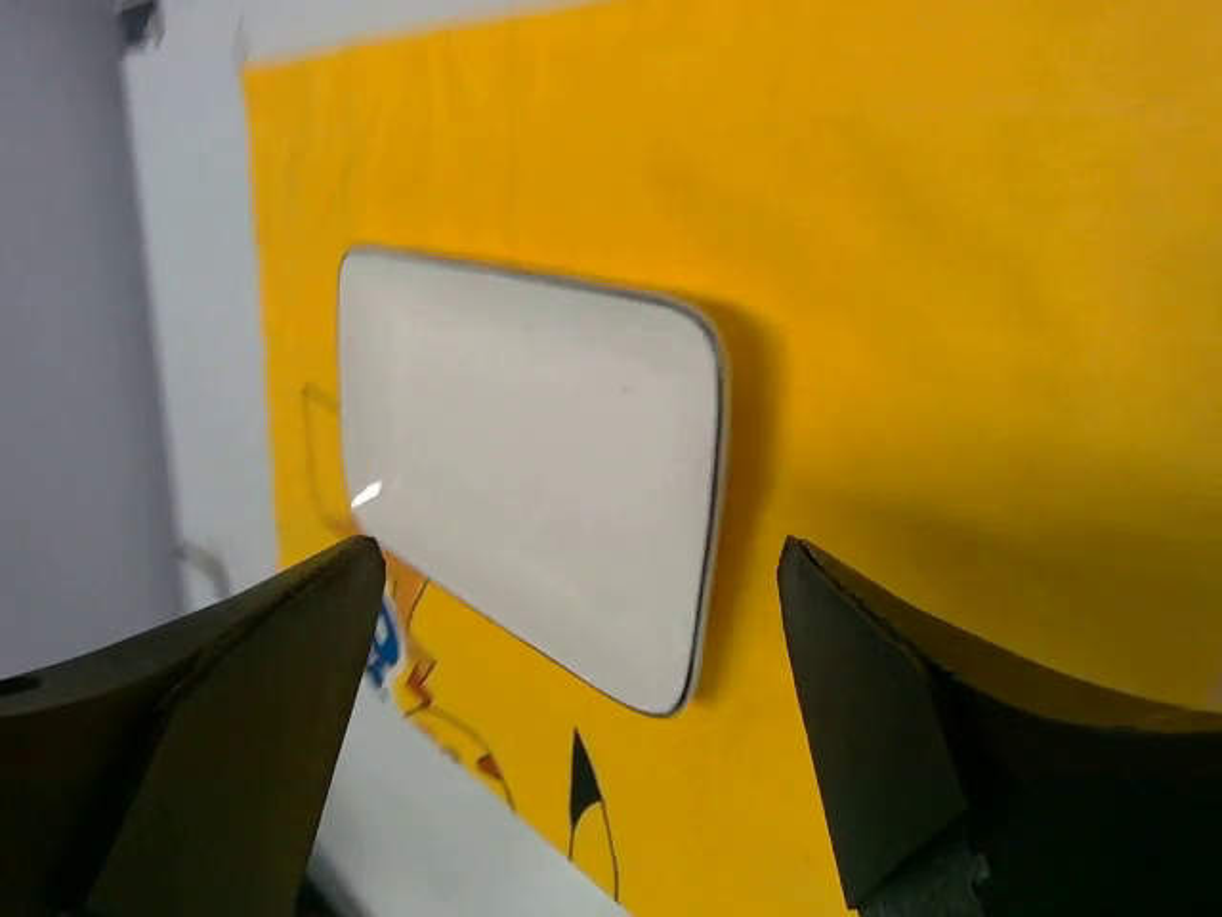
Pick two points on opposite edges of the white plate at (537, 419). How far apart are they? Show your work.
Actual size ~ 15.4 cm
Edge pixels: (496, 621), (548, 279)
Size in the image = sqrt((548 - 496)**2 + (621 - 279)**2) = 346 px
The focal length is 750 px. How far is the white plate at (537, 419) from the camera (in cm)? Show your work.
Depth = focal length * actual size / size in the image = 750 * 15.4 / 346 = 33.4 cm
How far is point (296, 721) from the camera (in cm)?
10.9
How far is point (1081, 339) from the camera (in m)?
0.18
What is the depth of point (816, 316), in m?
0.23
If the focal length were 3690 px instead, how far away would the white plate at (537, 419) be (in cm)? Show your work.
Depth = focal length * actual size / size in the image = 3690 * 15.4 / 346 = 164.2 cm
